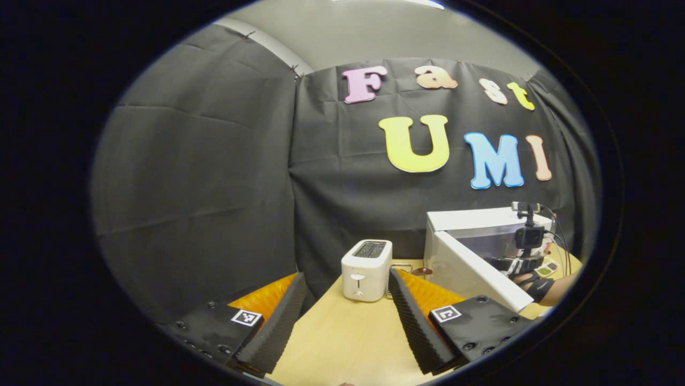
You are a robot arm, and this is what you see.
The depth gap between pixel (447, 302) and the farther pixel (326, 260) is 0.819 m.
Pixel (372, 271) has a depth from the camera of 0.431 m.
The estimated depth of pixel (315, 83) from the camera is 0.927 m.
